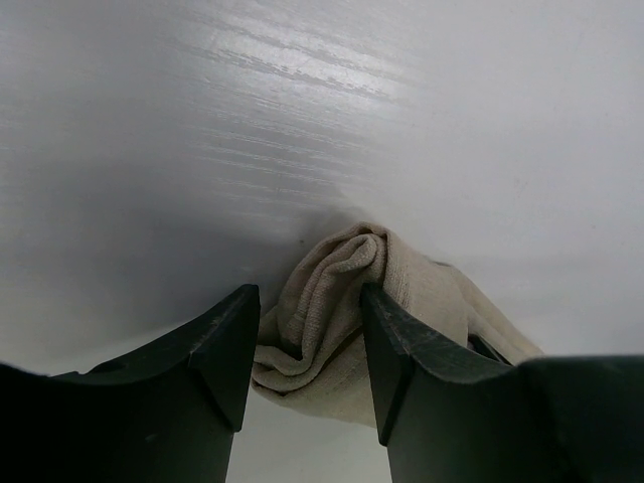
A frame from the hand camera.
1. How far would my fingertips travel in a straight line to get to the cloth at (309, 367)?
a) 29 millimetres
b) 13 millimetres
a
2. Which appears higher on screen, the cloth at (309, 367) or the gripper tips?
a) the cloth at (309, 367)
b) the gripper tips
b
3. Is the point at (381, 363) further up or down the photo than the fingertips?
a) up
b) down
b
